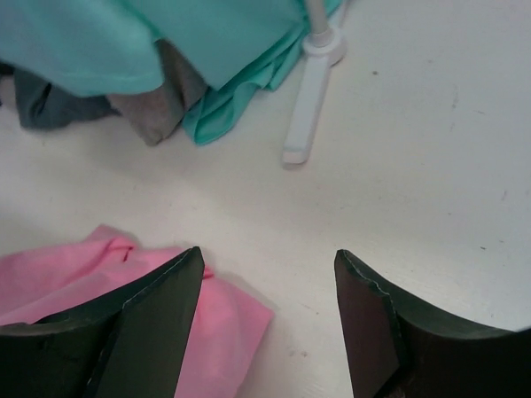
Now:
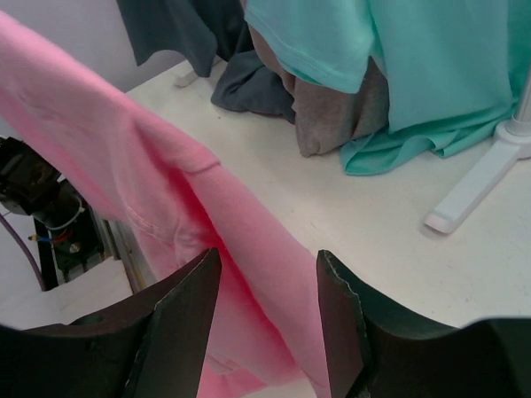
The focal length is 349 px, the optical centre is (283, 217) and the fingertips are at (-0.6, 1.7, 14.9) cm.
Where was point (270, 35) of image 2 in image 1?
[43, 69]
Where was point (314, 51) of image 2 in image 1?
[96, 68]
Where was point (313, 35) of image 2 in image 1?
[86, 54]
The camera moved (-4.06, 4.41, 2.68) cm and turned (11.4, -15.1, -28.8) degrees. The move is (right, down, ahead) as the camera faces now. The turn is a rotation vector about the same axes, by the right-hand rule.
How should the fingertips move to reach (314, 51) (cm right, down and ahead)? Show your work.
In image 1: (96, 68)
Lens distortion: small
With the camera's turn undone = (96, 68) rotated by (-11.4, 15.1, 28.8) degrees = (271, 110)
Parallax in y = 110 - 51 = 59 px
Pixels from centre = 110 - 217 = -107 px
Depth = (focal length * move down - pixels from centre * move ahead) / parallax = (349 * 4.41 - (-107) * 2.68) / 59 = (1539.09 - (-286.76)) / 59 = 1825.85 / 59 = 30.9 cm
Right of the camera ~ 2.8 cm
Down from the camera ~ -14.9 cm
From the fingertips = (right, down, depth) - fingertips = (2.8, -14.9, 30.9) - (-0.6, 1.7, 14.9) = (3.4, -16.6, 16.0) cm
If I closed now, would that point be between the fingertips? no
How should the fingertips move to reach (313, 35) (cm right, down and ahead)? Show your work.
In image 1: (86, 54)
Lens distortion: small
With the camera's turn undone = (86, 54) rotated by (-11.4, 15.1, 28.8) degrees = (270, 97)
Parallax in y = 97 - 35 = 62 px
Pixels from centre = 97 - 217 = -120 px
Depth = (focal length * move down - pixels from centre * move ahead) / parallax = (349 * 4.41 - (-120) * 2.68) / 62 = (1539.09 - (-321.6)) / 62 = 1860.69 / 62 = 30.0 cm
Right of the camera ~ 2.6 cm
Down from the camera ~ -15.8 cm
From the fingertips = (right, down, depth) - fingertips = (2.6, -15.8, 30.0) - (-0.6, 1.7, 14.9) = (3.2, -17.5, 15.1) cm
If I closed now, would that point be between the fingertips? no
